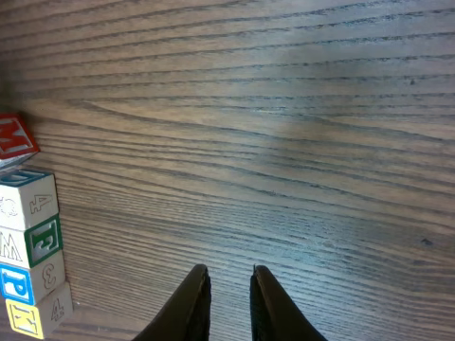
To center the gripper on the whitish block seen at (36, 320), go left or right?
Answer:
The answer is left.
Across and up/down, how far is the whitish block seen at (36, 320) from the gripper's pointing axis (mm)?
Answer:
Move 140 mm left and 120 mm down.
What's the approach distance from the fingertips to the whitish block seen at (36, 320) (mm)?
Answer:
82 mm in the pointing direction.
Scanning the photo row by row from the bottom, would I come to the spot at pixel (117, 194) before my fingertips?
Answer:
No.
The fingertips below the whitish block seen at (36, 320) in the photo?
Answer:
No.
